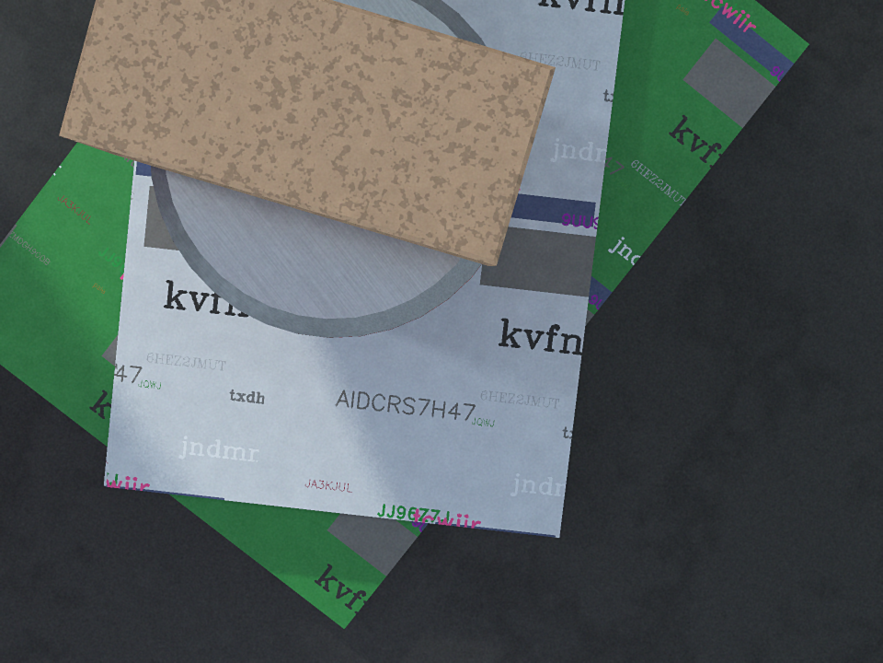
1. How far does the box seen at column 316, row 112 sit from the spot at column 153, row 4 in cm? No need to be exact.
3 cm
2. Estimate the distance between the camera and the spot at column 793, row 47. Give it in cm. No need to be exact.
33 cm
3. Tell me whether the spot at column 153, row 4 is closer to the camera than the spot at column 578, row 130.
yep
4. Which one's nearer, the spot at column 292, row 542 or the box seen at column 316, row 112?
the box seen at column 316, row 112
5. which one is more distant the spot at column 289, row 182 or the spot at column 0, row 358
the spot at column 0, row 358
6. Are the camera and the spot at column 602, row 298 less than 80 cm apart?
yep
